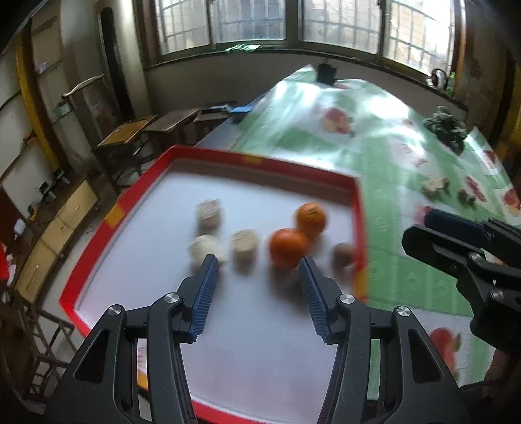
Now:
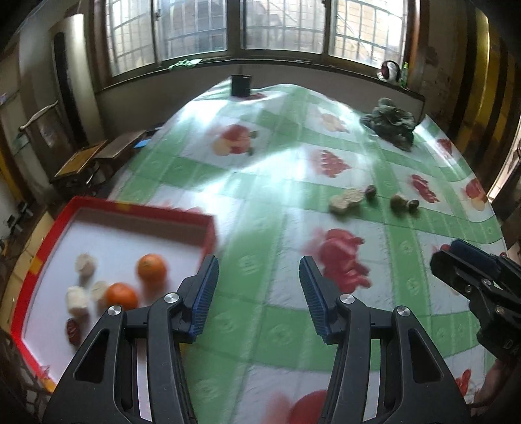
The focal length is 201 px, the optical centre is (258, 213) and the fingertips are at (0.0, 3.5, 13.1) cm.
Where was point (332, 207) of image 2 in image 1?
[425, 189]
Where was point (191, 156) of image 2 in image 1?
[302, 127]
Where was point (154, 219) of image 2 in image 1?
[289, 176]
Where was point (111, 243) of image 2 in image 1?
[235, 195]
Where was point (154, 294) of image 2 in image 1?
[313, 247]
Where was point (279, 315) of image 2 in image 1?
[411, 265]
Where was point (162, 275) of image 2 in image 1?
[322, 228]
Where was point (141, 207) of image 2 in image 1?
[277, 161]
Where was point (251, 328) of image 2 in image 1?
[393, 275]
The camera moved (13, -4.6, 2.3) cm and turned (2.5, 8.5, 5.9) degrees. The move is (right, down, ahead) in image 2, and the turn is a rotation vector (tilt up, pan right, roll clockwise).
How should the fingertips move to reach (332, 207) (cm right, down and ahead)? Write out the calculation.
Same point in image 1: (425, 189)
Lens distortion: too large to triangulate
Depth ~ 25.8 cm
Right of the camera ~ 10.1 cm
Down from the camera ~ -0.8 cm
Offset = (right, down, depth) - fingertips = (10.1, -0.8, 25.8) - (0.0, 3.5, 13.1) = (10.1, -4.3, 12.7) cm
If I closed now, would that point be between the fingertips? no
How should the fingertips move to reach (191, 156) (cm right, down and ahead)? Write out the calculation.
Same point in image 1: (302, 127)
Lens distortion: too large to triangulate
Depth ~ 32.8 cm
Right of the camera ~ -11.6 cm
Down from the camera ~ -10.0 cm
Offset = (right, down, depth) - fingertips = (-11.6, -10.0, 32.8) - (0.0, 3.5, 13.1) = (-11.6, -13.5, 19.7) cm
If I closed now, would that point be between the fingertips? no
